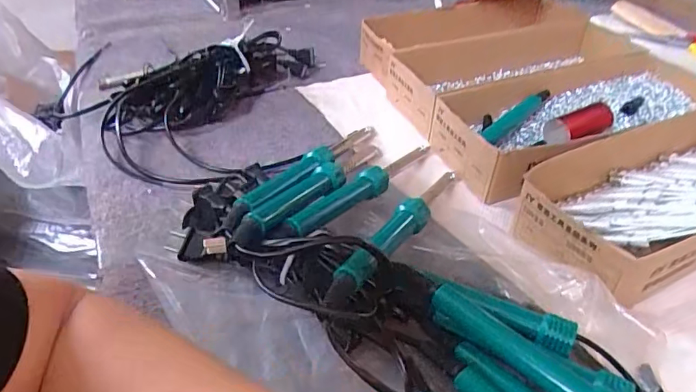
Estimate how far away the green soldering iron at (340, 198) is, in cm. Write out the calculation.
Opposite edges: (283, 237), (429, 147)
Physical size parallel to the image plane ≈ 14.0 cm
Size in pixels = sqrt((429 - 283)^2 + (237 - 147)^2) = 172 px
Focal length ≈ 500 px
Depth = focal length * physical size / size in pixels = 500 * 14.0 / 172 = 40.7 cm
